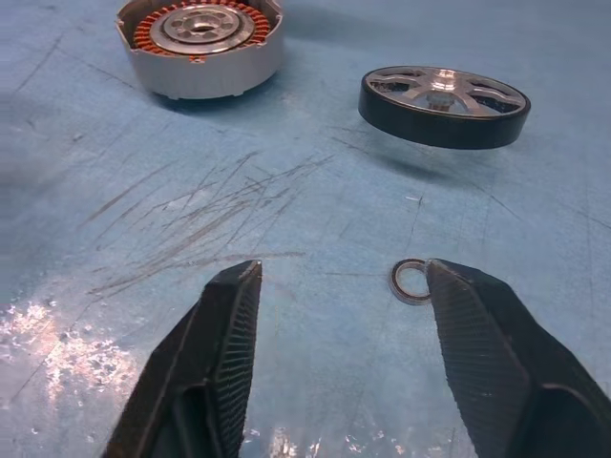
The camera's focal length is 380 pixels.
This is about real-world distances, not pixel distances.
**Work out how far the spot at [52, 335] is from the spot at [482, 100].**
About 23.9 centimeters

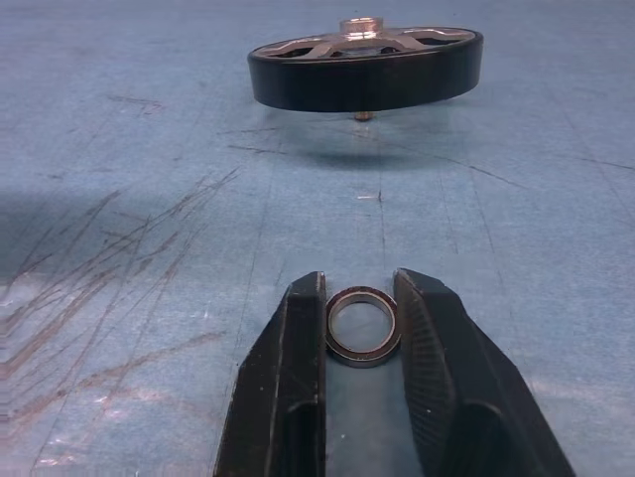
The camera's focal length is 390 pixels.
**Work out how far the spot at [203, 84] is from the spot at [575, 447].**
About 20.0 centimeters

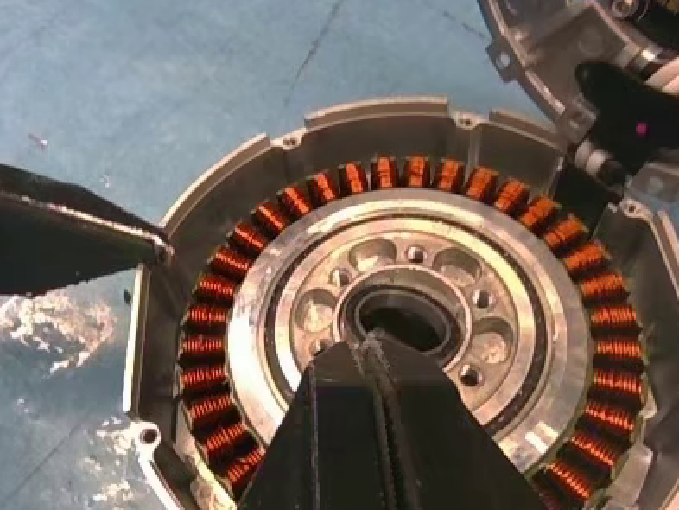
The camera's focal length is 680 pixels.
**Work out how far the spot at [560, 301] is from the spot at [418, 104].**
About 4.5 centimeters

